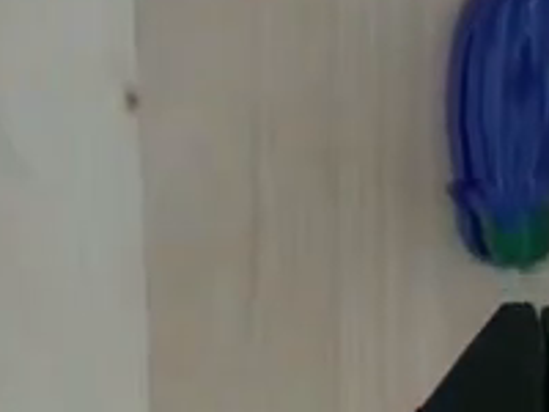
the surface at column 157, row 53 depth value: 0.22 m
the surface at column 289, row 303 z-depth: 0.22 m
the surface at column 160, row 306 z-depth: 0.23 m
sensor-to-surface at column 155, row 372 distance: 0.23 m
distance from camera to the surface at column 495, row 278: 0.22 m
depth at the surface at column 6, row 215: 0.23 m
3D dist the surface at column 67, row 193 to the surface at column 157, row 53: 0.04 m
the surface at column 67, row 193 distance from lens: 0.23 m
